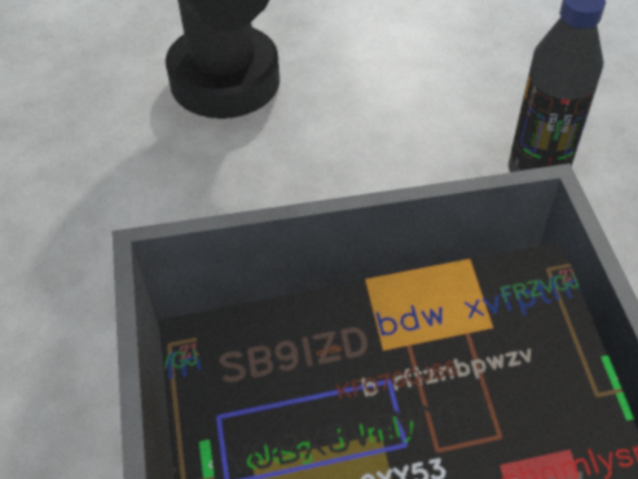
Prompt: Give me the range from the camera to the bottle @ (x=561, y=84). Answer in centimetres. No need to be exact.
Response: Depth: 60 cm.

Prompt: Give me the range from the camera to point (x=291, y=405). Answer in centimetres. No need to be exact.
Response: Depth: 38 cm.

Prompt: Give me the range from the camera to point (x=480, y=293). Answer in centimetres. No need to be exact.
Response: Depth: 40 cm.

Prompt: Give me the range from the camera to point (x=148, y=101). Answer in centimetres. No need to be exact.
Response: Depth: 77 cm.

